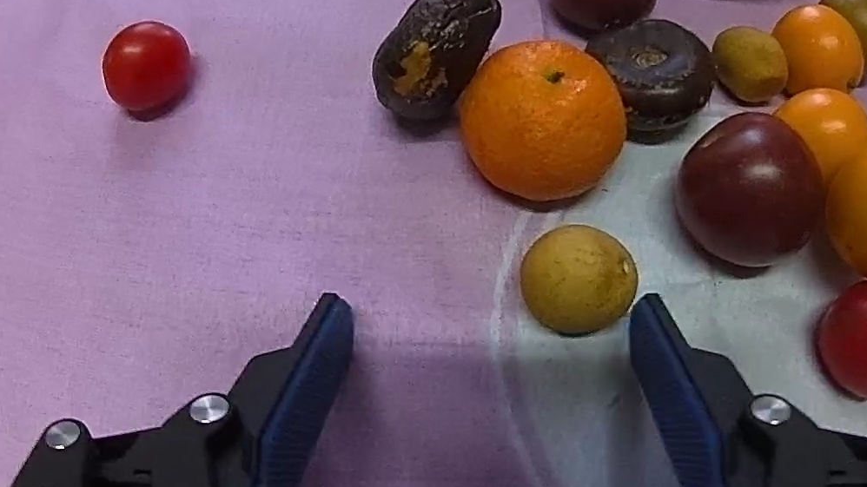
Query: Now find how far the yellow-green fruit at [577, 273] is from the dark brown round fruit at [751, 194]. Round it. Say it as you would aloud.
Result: five centimetres
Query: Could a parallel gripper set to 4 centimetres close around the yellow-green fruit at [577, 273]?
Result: yes
